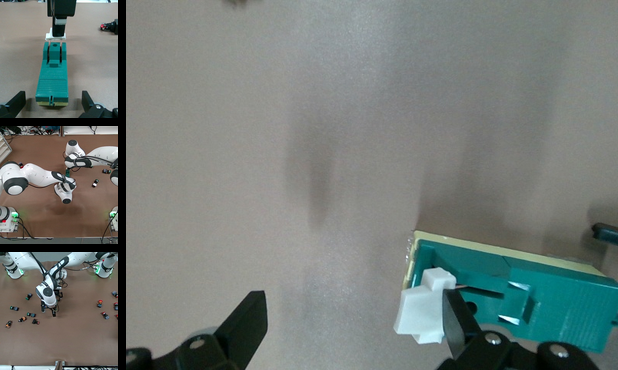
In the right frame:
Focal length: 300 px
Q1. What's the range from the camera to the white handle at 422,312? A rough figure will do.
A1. 15 cm.

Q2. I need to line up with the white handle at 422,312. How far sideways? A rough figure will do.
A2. 3 cm right.

